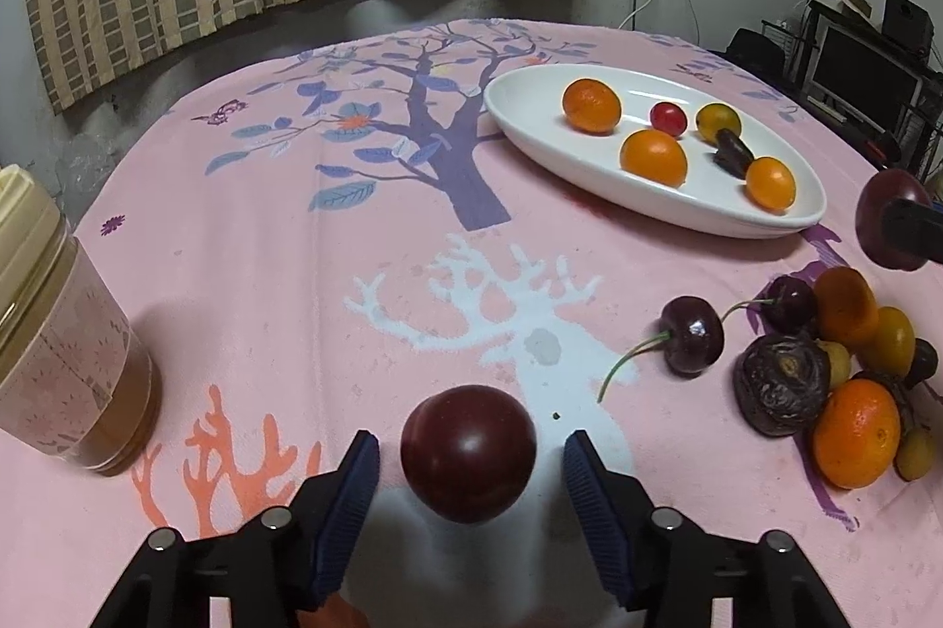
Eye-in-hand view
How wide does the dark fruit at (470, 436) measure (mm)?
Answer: 35
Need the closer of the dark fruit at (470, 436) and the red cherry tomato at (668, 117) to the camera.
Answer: dark fruit
